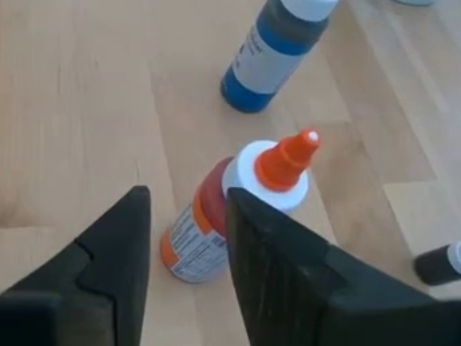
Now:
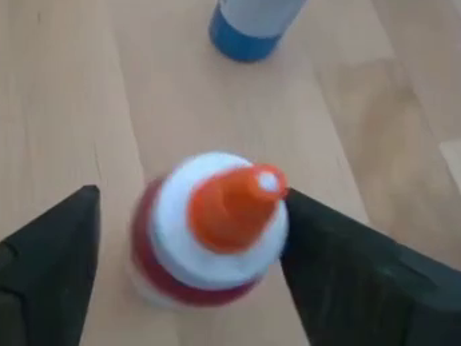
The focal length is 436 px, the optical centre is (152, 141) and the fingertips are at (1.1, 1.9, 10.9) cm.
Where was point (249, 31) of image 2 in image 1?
[254, 88]
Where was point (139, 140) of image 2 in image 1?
[168, 159]
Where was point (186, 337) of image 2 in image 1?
[202, 308]
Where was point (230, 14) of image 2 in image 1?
[241, 75]
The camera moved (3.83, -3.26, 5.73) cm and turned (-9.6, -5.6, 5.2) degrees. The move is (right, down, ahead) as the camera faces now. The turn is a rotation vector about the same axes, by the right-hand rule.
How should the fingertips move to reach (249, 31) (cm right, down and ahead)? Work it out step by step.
In image 1: (254, 88)
Lens distortion: small
With the camera's turn undone = (254, 88) rotated by (9.6, 5.6, -5.2) degrees = (296, -3)
Disparity in x = 296 − 249 = 47 px
Pixels from centre = 296 − 152 = 144 px
Depth = (focal length × move right − pixels from centre × move ahead) / disparity = (436 × 3.83 − 144 × 5.73) / 47 = (1669.88 − 825.12) / 47 = 844.76 / 47 = 18.0 cm
Right of the camera = (x − centre x) × depth / focal length = (249 − 152) × 18.0 / 436 = 4.0 cm
Down from the camera = (y − centre y) × depth / focal length = (31 − 141) × 18.0 / 436 = -4.5 cm
From the fingertips = (right, down, depth) − fingertips = (4.0, -4.5, 18.0) − (1.1, 1.9, 10.9) = (2.9, -6.4, 7.1) cm
Between the fingers? no
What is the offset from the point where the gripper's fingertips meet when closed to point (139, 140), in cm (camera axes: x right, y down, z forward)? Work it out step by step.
In image 1: (168, 159)
Lens distortion: small
With the camera's turn undone = (168, 159) rotated by (9.6, 5.6, -5.2) degrees = (210, 82)
Disparity in x = 210 − 139 = 71 px
Pixels from centre = 210 − 152 = 58 px
Depth = (focal length × move right − pixels from centre × move ahead) / disparity = (436 × 3.83 − 58 × 5.73) / 71 = (1669.88 − 332.34) / 71 = 1337.54 / 71 = 18.8 cm
Right of the camera = (x − centre x) × depth / focal length = (139 − 152) × 18.8 / 436 = -0.6 cm
Down from the camera = (y − centre y) × depth / focal length = (140 − 141) × 18.8 / 436 = 0.0 cm
From the fingertips = (right, down, depth) − fingertips = (-0.6, 0.0, 18.8) − (1.1, 1.9, 10.9) = (-1.7, -1.9, 7.9) cm
Between the fingers? no
